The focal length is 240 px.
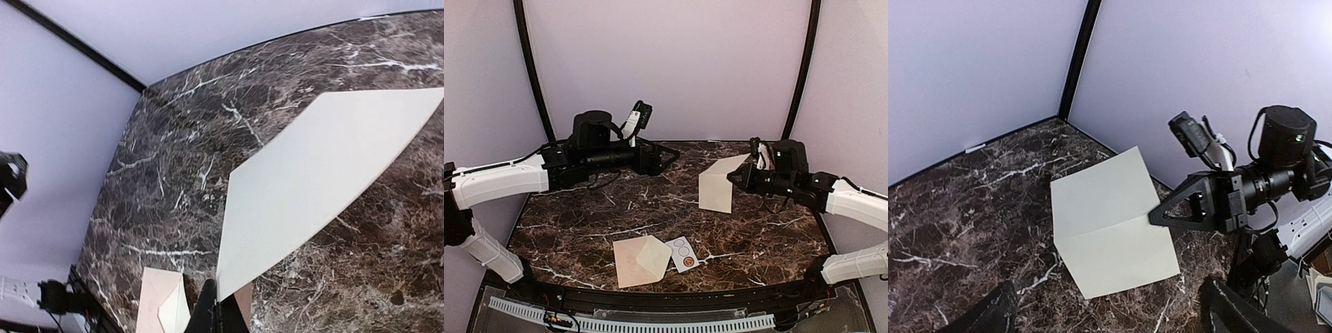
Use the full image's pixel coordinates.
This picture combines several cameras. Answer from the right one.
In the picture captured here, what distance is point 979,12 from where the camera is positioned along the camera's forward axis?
38.7 cm

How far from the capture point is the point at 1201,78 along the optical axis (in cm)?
58.1

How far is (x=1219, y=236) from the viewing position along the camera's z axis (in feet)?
1.933

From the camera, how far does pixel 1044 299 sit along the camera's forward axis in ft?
1.140

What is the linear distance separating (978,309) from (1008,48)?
1.985 ft

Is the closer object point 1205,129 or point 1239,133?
point 1205,129

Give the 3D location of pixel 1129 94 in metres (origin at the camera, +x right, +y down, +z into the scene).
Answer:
(0.081, -0.231, 0.723)

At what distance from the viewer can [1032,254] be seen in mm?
406

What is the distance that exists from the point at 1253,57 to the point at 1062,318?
70.6 cm

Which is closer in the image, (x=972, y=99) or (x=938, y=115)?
(x=938, y=115)

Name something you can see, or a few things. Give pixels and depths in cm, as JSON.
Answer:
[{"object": "letter", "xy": [1110, 221], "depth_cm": 27.7}]

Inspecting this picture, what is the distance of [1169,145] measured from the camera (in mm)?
714

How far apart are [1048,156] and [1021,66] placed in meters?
0.266

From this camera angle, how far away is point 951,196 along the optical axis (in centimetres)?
43.7

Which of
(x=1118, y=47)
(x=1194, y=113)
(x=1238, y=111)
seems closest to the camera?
(x=1238, y=111)

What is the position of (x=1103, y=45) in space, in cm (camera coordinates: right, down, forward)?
(0.0, -39.5, 70.3)

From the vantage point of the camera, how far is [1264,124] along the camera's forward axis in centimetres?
23.2

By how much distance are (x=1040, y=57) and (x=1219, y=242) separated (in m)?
0.724
